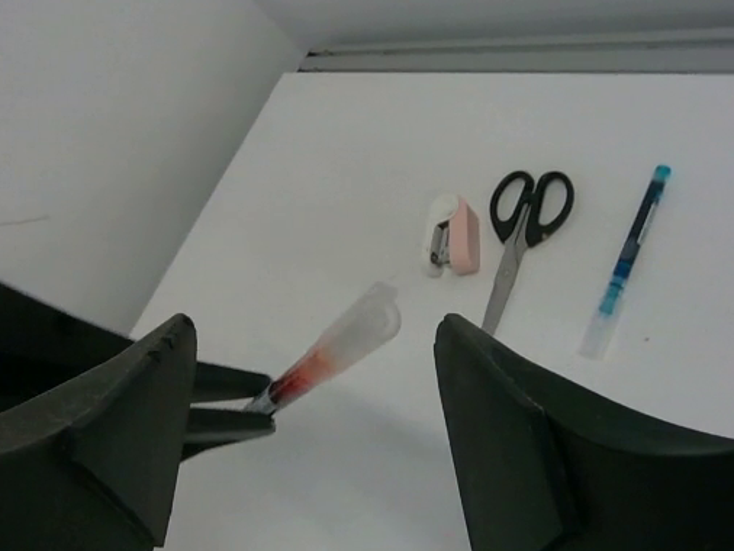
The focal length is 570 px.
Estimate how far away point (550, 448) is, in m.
0.076
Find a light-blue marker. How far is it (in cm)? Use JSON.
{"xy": [601, 328], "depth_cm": 36.5}
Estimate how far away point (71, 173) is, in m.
0.733
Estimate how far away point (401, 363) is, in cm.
44.9
